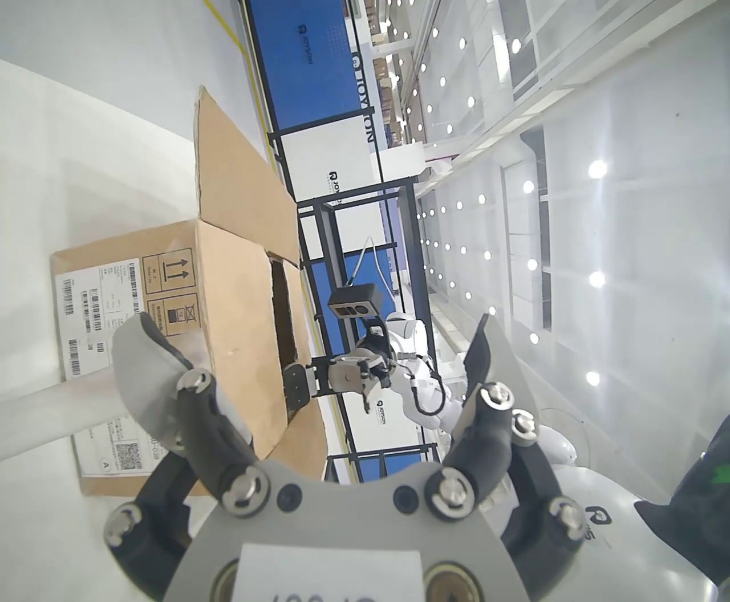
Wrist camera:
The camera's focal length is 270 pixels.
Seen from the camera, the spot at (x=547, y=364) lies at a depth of 492 cm.
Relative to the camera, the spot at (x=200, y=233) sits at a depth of 21 cm.
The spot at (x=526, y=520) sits 7 cm from the camera.
